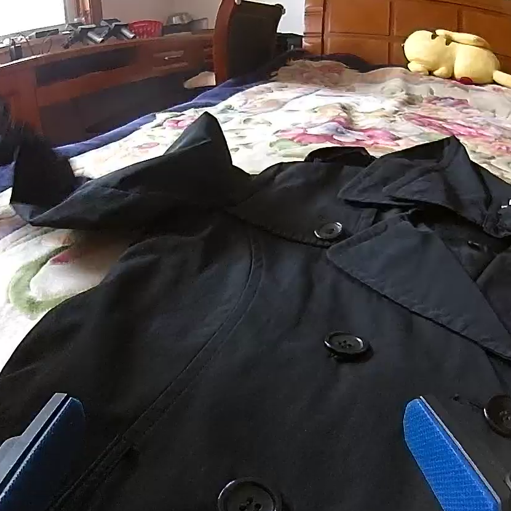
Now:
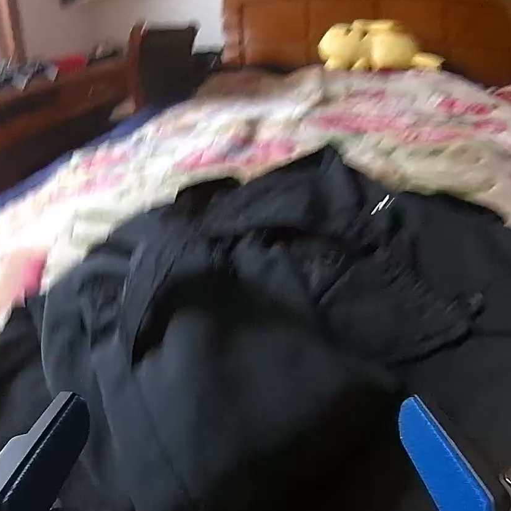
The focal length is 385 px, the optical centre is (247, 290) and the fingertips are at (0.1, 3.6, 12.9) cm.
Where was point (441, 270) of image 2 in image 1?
out of view
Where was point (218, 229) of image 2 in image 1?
[360, 197]
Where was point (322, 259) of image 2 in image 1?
[469, 242]
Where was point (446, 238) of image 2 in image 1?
out of view
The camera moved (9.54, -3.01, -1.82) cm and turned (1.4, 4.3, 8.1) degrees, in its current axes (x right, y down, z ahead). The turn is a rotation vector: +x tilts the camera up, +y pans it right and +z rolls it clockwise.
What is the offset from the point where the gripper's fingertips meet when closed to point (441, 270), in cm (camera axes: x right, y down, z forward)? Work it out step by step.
In image 1: out of view, so can't triangulate
Depth ≈ 27.9 cm
Right of the camera ≈ 15.4 cm
Down from the camera ≈ -1.6 cm
From the fingertips = (right, down, depth) − fingertips = (15.4, -1.6, 27.9) − (0.1, 3.6, 12.9) = (15.3, -5.2, 15.0) cm
Would closing now pinch that exact spot? no
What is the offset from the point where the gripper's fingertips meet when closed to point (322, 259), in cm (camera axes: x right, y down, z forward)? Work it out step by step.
In image 1: (469, 242)
Lens distortion: too large to triangulate
Depth ≈ 31.1 cm
Right of the camera = (x − centre x) × depth / focal length = (322 − 247) × 31.1 / 385 = 6.1 cm
Down from the camera = (y − centre y) × depth / focal length = (259 − 290) × 31.1 / 385 = -2.5 cm
From the fingertips = (right, down, depth) − fingertips = (6.1, -2.5, 31.1) − (0.1, 3.6, 12.9) = (6.0, -6.1, 18.2) cm
Would closing now pinch that exact spot? no
